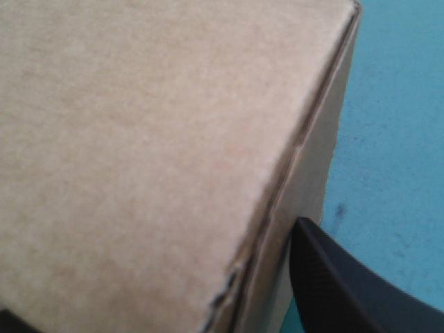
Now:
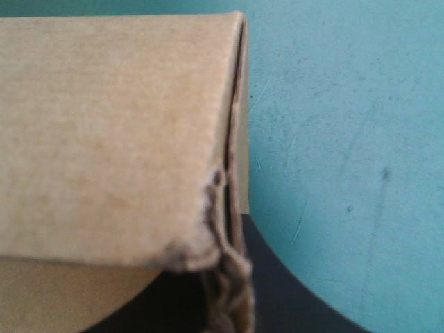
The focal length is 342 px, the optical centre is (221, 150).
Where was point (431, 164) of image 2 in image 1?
[387, 208]
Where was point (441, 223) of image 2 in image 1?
[392, 271]
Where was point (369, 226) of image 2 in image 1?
hidden
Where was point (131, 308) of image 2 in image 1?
on the gripper
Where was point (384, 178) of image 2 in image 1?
[337, 214]
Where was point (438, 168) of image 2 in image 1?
[394, 214]
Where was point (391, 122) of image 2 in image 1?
[352, 162]
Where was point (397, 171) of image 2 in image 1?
[351, 209]
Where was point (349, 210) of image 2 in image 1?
hidden
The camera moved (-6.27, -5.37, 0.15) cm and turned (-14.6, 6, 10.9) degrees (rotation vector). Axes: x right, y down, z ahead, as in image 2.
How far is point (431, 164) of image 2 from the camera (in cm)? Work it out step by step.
Match in image 1: (387, 208)
Lens distortion: small
Without the rotation = (387, 208) rotated by (14.6, -6, -10.9) degrees = (344, 92)
Disparity in x = 344 - 431 = -87 px
Pixels from centre = 344 - 221 = 123 px
Depth = (focal length × move right - pixels from centre × move ahead) / disparity = (342 × (-6.27) - 123 × 0.15) / (-87) = (-2144.34 - 18.45) / (-87) = -2162.79 / (-87) = 24.9 cm
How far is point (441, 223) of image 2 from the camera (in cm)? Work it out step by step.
Match in image 1: (392, 271)
Lens distortion: small
Without the rotation = (392, 271) rotated by (14.6, -6, -10.9) degrees = (353, 149)
Disparity in x = 353 - 441 = -88 px
Pixels from centre = 353 - 221 = 132 px
Depth = (focal length × move right - pixels from centre × move ahead) / disparity = (342 × (-6.27) - 132 × 0.15) / (-88) = (-2144.34 - 19.8) / (-88) = -2164.14 / (-88) = 24.6 cm
